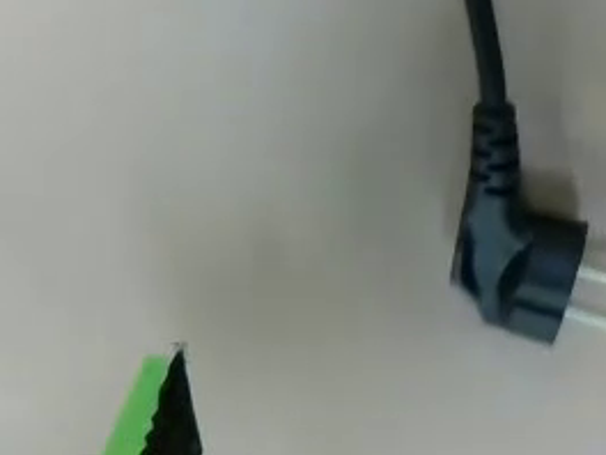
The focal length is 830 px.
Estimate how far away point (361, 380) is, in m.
0.251
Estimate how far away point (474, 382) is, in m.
0.252
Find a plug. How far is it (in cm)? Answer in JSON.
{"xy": [519, 256], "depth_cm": 21.8}
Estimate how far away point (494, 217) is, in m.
0.217
